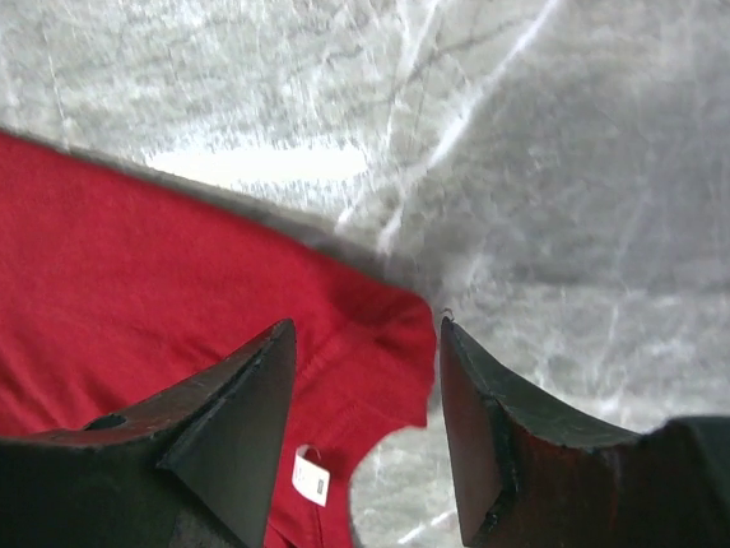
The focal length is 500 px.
Looking at this frame, should the TCP go left to align with the fabric at pixel column 111, row 286?

yes

In which lateral direction, left or right, does the small white neck label at pixel column 310, row 479 sit relative to the gripper? Reply in plain English.

Relative to the end effector, the small white neck label at pixel column 310, row 479 falls on the left.

Project the fingertip-to-fabric at pixel column 111, row 286 vector onto the approach axis: how long is it? Reply in plain English.

The approach depth from the fingertips to the fabric at pixel column 111, row 286 is about 4.2 centimetres.

Camera distance of the small white neck label at pixel column 310, row 479? Reply in plain English.

In this image, the depth of the small white neck label at pixel column 310, row 479 is roughly 23.4 centimetres.

